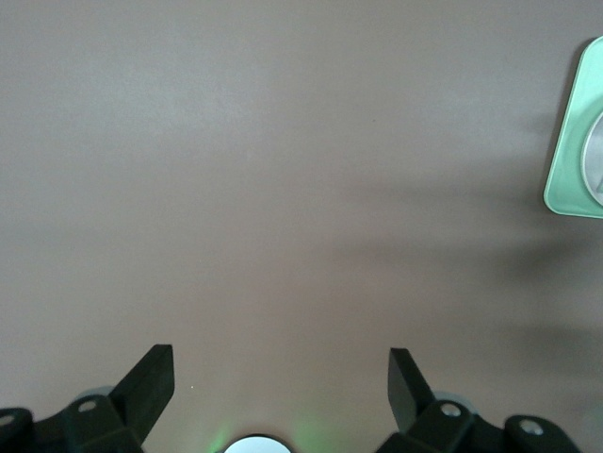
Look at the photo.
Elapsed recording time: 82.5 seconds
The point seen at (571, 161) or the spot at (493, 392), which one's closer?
the point seen at (571, 161)
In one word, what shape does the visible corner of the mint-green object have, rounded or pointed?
Rounded
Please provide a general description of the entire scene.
The photo shows a mostly bare, smooth, greyish surface with soft shadows and a faint green glow near the lower edge. Black gripper parts enter from the two lower corners, with a pale rounded shape between them. A mint-green object with a pale, rounded inner area is partly visible at the right edge.
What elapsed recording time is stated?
82.5 seconds
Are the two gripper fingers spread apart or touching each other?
Spread apart
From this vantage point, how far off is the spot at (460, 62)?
21.3 inches
